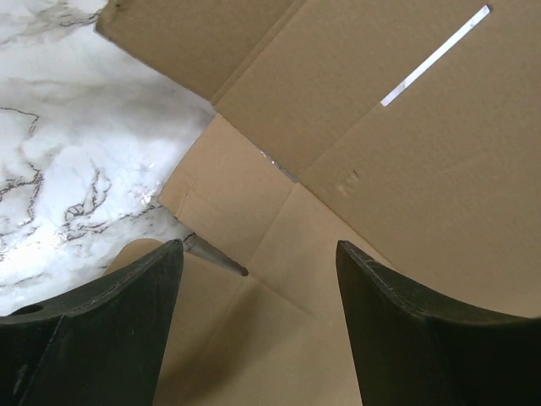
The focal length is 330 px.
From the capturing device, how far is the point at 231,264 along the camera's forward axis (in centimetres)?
18.3

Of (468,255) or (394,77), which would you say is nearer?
(394,77)

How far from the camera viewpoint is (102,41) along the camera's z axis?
0.17 metres

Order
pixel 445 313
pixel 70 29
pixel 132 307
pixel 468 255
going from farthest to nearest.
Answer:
1. pixel 468 255
2. pixel 70 29
3. pixel 132 307
4. pixel 445 313

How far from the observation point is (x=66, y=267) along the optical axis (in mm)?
147

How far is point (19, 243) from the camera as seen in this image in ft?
0.46

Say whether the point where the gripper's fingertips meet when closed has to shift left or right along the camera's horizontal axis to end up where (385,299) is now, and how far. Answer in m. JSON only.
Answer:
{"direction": "right", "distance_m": 0.036}

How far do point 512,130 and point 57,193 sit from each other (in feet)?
0.73

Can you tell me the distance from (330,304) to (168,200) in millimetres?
113

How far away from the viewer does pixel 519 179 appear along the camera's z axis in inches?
7.10

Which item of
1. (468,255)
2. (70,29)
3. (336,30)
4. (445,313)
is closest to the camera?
(445,313)

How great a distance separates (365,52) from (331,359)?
167 mm

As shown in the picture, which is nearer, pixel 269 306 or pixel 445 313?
pixel 445 313

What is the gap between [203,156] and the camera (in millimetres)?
173

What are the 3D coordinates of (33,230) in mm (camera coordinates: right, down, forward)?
(-105, 10, 143)

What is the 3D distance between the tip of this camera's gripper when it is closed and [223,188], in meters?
0.04

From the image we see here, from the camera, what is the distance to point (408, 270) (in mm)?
228

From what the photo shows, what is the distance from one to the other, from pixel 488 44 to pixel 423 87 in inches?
1.22

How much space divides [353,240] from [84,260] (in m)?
0.15

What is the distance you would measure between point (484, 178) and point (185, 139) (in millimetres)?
169

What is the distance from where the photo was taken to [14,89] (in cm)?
15.0

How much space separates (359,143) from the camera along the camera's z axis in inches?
7.05

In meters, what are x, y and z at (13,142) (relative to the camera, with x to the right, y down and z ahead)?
(-0.115, -0.029, 0.146)

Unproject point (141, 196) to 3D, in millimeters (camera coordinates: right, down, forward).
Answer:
(-67, -5, 168)

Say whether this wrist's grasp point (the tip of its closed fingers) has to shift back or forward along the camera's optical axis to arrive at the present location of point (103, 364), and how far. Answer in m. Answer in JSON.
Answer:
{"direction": "back", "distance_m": 0.068}

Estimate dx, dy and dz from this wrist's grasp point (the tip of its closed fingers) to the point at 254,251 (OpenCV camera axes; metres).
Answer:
(-0.004, 0.006, 0.033)

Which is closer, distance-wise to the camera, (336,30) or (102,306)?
(102,306)
